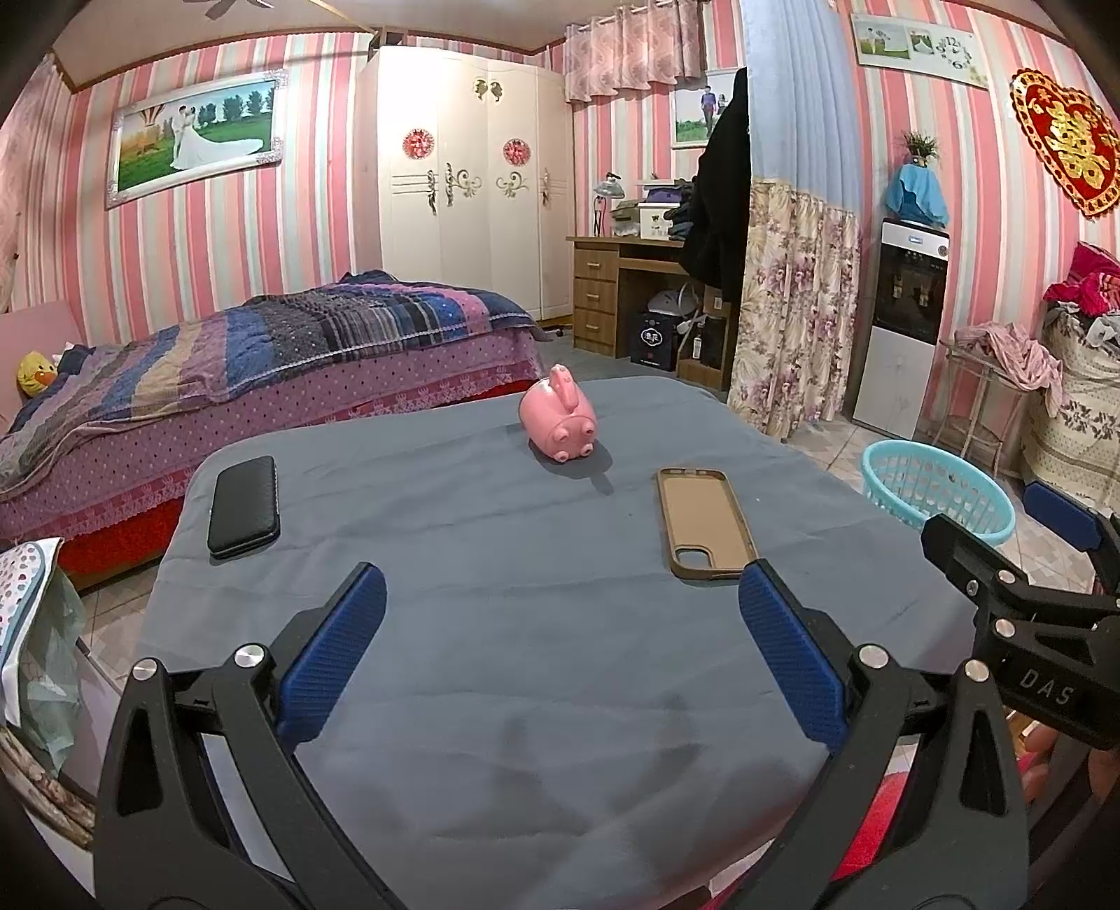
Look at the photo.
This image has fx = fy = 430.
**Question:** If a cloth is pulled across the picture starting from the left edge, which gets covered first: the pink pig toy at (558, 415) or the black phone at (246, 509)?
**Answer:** the black phone

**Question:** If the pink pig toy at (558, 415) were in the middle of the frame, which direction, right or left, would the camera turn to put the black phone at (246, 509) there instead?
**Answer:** left

